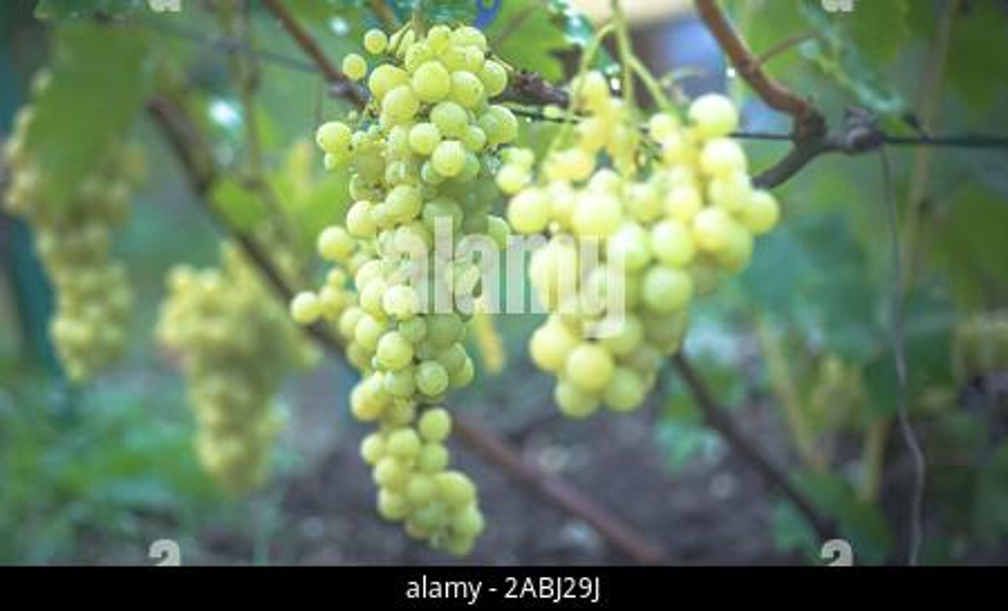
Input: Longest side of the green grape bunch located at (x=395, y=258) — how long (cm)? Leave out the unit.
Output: 21.5
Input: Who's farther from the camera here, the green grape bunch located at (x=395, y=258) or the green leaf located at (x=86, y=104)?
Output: green leaf
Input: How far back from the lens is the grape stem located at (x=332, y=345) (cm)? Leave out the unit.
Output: 118.5
